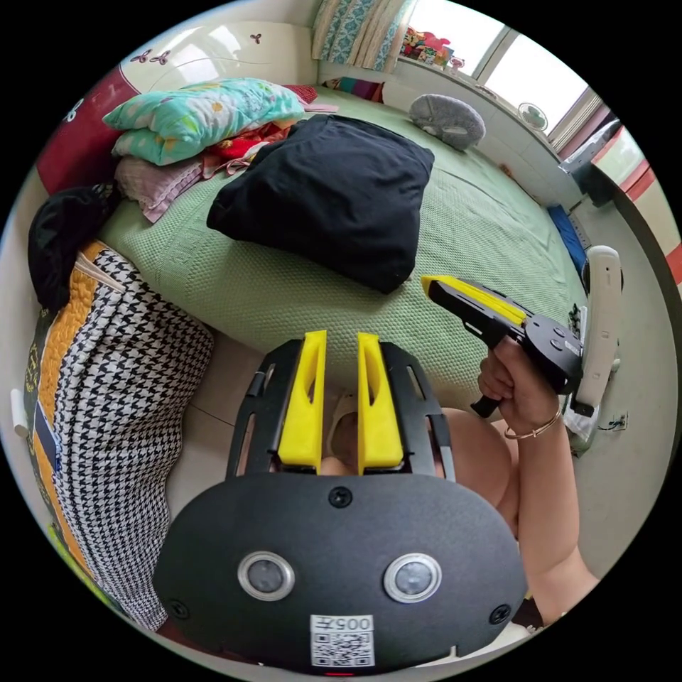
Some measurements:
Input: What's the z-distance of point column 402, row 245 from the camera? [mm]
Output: 291
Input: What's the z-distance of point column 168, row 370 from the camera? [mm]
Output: 416
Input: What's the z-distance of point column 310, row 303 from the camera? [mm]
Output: 314
